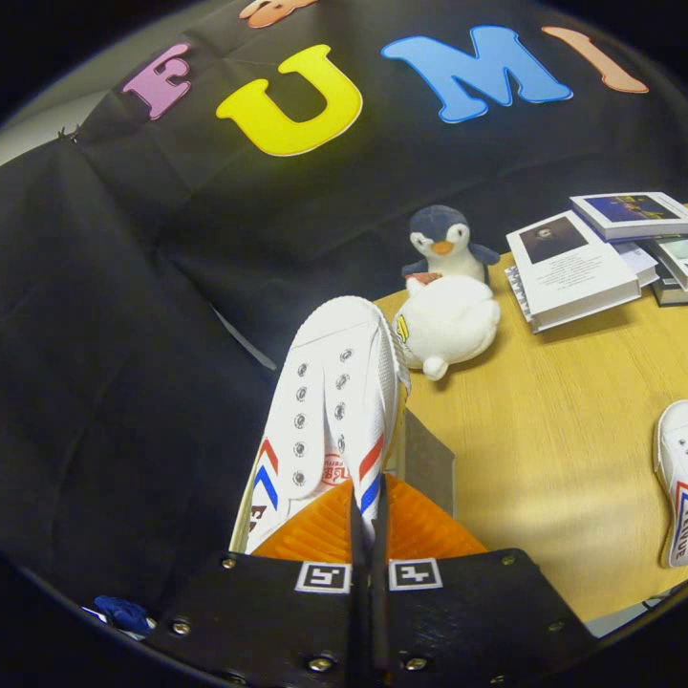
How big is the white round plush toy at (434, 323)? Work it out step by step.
Physical size ≈ 15.5 cm
Edge pixels: (398, 311), (491, 342)
Apparent size = √((491 − 398)² + (342 − 311)²) = 98 px
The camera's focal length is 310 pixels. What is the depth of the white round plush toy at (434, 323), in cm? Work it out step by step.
Distance from the camera = focal length × physical size ÷ apparent size = 310 × 15.5 ÷ 98 = 49.0 cm
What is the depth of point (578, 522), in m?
0.247
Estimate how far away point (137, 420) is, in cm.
66.4
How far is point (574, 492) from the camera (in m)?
0.275
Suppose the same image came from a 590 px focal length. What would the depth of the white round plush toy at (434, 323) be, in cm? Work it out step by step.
Distance from the camera = focal length × physical size ÷ apparent size = 590 × 15.5 ÷ 98 = 93.3 cm
